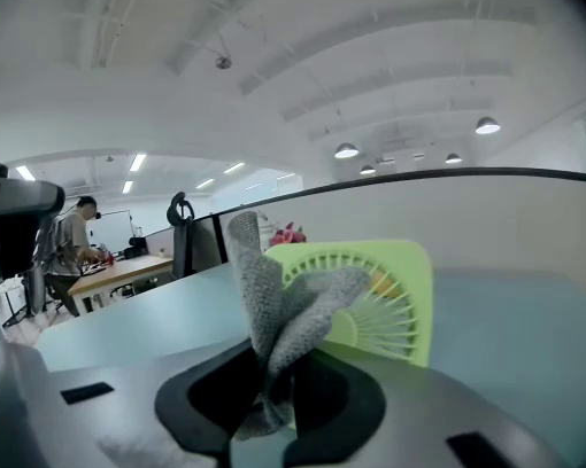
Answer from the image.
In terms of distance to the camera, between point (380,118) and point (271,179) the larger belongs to point (271,179).
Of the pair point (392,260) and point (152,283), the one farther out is point (152,283).
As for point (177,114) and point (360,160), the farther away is point (360,160).
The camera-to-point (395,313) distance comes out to 0.4 feet.
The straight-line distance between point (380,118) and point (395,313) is 18.3 feet.
